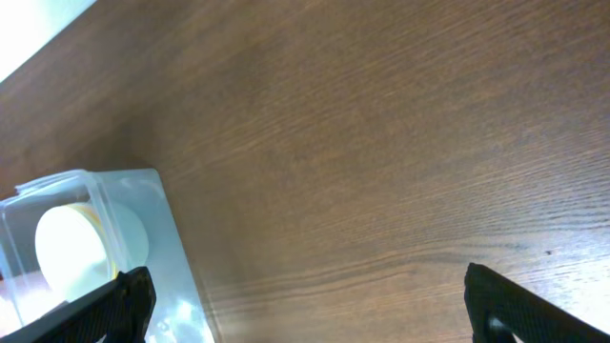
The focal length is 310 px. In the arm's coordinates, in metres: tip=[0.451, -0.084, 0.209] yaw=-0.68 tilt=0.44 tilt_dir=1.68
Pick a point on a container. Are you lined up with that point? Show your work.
Container: at (117, 199)
Where the gripper would land: (374, 180)
Error right in the picture ≈ -0.254 m
Error up in the picture ≈ -0.024 m
Picture right, in the arm's axes = (cos(yaw), sin(yaw)) = (cos(-0.68), sin(-0.68)) = (0.778, -0.629)
Picture up, in the arm's axes = (-sin(yaw), cos(yaw)) = (0.629, 0.778)
Move = error right × picture right + error up × picture up = -0.254 × (0.778, -0.629) + (-0.024) × (0.629, 0.778) = (-0.213, 0.141) m
Target = tip + move = (0.451, -0.084) + (-0.213, 0.141) = (0.238, 0.057) m
Distance to move = √((-0.213)² + 0.141²) = 0.255 m
Lined up (within 0.02 m)? 0.255 ≥ 0.02, so no
